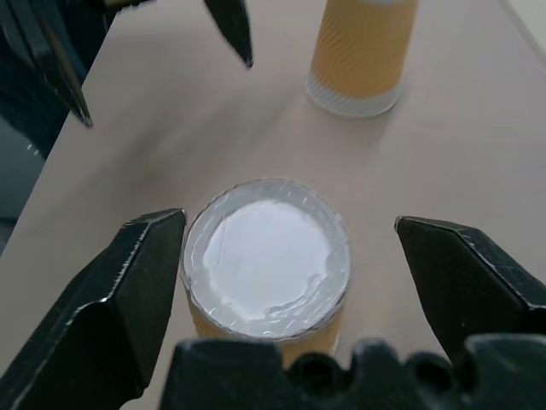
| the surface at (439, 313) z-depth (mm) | 79 |
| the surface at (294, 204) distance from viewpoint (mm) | 109 |
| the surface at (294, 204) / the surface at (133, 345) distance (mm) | 64 |
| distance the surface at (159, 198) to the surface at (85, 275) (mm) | 158 |
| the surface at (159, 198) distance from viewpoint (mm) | 214 |
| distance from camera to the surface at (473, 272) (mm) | 67 |
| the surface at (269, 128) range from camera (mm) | 252 |
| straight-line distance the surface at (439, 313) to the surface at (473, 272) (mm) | 17 |
